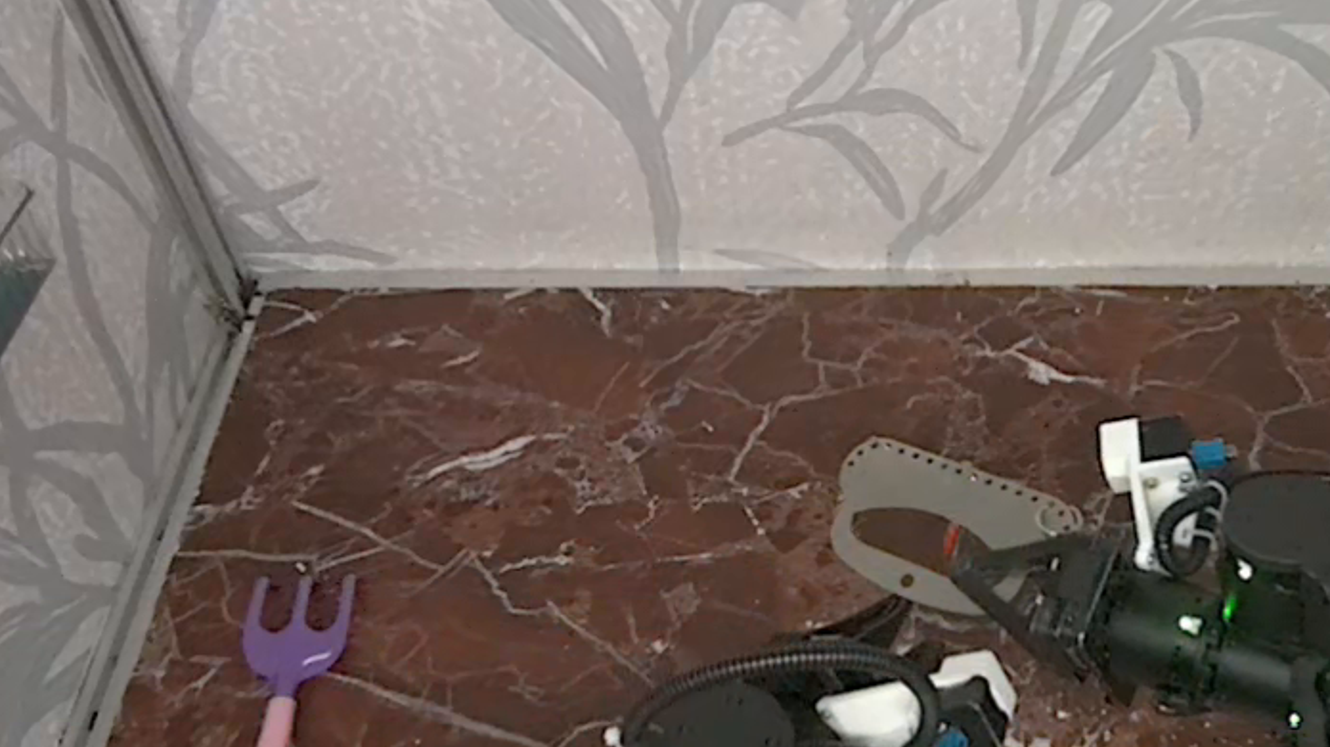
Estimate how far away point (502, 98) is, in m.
1.138
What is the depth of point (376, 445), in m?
1.126
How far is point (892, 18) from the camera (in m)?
1.085
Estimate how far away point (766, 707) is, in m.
0.623
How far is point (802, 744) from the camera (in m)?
0.692
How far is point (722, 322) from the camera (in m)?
1.214
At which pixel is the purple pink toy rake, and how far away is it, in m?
(303, 648), 0.994 m
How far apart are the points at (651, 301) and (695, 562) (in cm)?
27.6
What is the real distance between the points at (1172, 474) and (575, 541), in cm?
50.1
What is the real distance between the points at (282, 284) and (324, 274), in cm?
3.7
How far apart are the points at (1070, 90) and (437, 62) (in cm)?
50.5
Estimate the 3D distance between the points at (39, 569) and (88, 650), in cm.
9.0
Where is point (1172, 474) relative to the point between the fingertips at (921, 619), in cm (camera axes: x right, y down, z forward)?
12.9, -8.4, -4.9
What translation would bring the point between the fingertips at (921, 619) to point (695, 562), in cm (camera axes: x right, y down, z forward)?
-15.4, -0.2, 26.9
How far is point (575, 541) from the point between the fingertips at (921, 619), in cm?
37.0
